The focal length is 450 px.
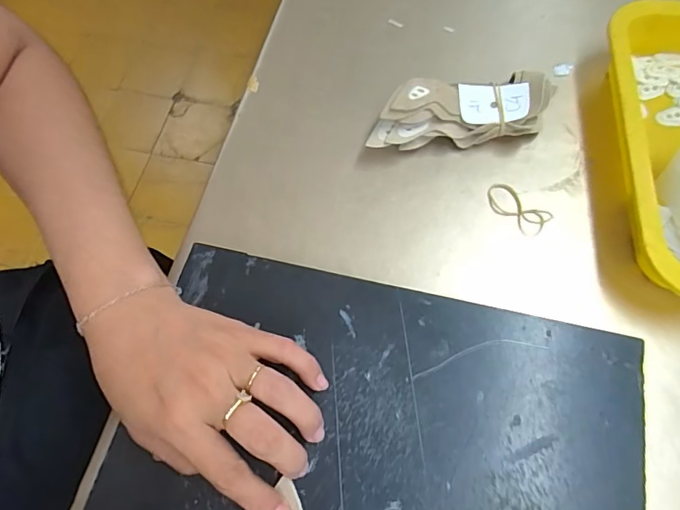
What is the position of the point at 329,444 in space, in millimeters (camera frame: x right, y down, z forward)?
(-6, 112, 266)

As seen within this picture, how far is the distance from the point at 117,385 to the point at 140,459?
5.4cm

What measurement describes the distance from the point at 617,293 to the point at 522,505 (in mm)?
160

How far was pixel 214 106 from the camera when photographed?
1333mm

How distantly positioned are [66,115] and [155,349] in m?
0.172

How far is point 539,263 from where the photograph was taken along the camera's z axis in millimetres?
327

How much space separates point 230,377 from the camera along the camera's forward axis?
24.3 centimetres

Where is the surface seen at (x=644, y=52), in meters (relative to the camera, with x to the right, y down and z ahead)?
(0.260, -0.173, 0.386)

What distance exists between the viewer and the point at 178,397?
23.2cm

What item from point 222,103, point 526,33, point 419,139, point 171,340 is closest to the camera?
point 171,340

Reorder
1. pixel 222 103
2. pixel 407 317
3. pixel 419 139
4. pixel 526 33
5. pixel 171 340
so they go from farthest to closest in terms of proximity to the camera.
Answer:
1. pixel 222 103
2. pixel 526 33
3. pixel 419 139
4. pixel 407 317
5. pixel 171 340

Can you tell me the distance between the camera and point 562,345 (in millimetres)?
279

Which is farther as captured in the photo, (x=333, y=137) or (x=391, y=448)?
(x=333, y=137)

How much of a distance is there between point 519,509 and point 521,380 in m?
0.070

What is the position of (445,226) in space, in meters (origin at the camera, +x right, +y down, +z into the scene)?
(0.080, -0.021, 0.341)

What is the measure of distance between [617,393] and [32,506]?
368 mm

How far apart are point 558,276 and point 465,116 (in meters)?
0.143

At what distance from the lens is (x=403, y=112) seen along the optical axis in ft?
1.119

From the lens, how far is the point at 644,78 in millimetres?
380

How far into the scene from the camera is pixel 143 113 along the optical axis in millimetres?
1368

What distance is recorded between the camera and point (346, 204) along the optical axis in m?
0.355

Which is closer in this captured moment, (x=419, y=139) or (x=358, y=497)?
(x=358, y=497)

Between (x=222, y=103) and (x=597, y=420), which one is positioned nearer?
(x=597, y=420)
